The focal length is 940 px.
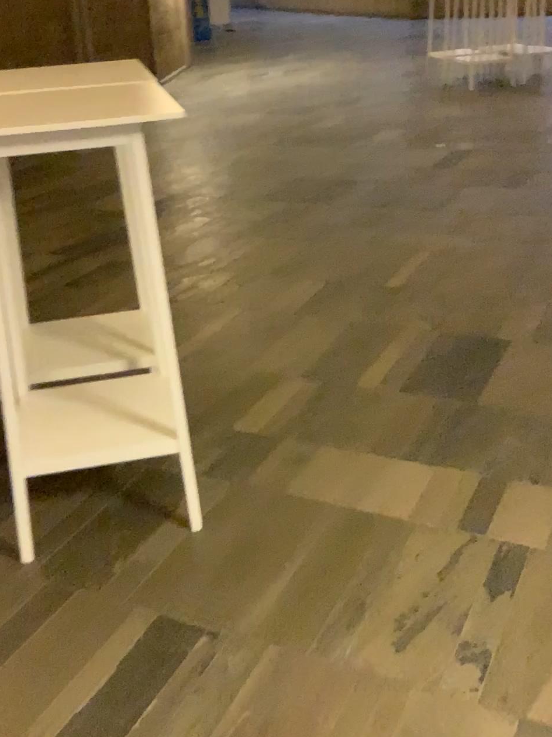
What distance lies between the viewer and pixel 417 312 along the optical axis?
406cm

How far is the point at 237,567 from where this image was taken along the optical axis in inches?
98.6

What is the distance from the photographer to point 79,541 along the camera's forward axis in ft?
8.70

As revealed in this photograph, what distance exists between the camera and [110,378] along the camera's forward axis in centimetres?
295

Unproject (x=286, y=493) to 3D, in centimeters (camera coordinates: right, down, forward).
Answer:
(3, 37, 283)

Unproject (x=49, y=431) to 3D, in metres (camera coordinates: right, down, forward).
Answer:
(-0.64, 0.18, 2.64)

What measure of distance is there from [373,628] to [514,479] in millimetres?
789

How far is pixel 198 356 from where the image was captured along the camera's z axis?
3.77 m

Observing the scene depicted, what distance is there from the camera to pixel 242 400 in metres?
3.40

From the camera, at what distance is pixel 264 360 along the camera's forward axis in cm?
370

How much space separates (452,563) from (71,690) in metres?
1.00

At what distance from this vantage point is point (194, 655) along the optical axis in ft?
7.25

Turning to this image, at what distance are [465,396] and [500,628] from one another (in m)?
1.22

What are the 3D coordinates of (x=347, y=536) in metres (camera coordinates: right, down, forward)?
(0.20, 0.46, 2.61)

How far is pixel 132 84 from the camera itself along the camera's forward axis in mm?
2425
